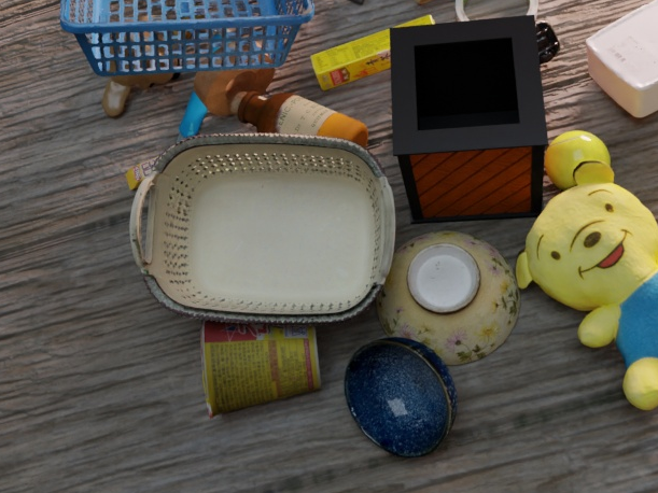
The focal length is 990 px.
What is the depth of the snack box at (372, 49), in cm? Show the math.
Edge pixels: (312, 65), (434, 22)
True size: about 15.0 cm
Size in pixels = sqrt((434 - 312)^2 + (65 - 22)^2) = 129 px
Distance = focal length * true size / size in pixels = 990 * 15.0 / 129 = 115.1 cm
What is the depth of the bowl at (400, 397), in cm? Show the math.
Edge pixels: (400, 337), (400, 457)
True size: about 11.4 cm
Size in pixels = 457 - 337 = 120 px
Distance = focal length * true size / size in pixels = 990 * 11.4 / 120 = 94.0 cm
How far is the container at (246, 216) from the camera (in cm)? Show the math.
Edge pixels: (128, 229), (396, 229)
True size: about 26.8 cm
Size in pixels = 396 - 128 = 268 px
Distance = focal length * true size / size in pixels = 990 * 26.8 / 268 = 99.0 cm
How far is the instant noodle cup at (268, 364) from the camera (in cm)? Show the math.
Edge pixels: (203, 369), (319, 369)
True size: about 11.5 cm
Size in pixels = 319 - 203 = 116 px
Distance = focal length * true size / size in pixels = 990 * 11.5 / 116 = 98.1 cm
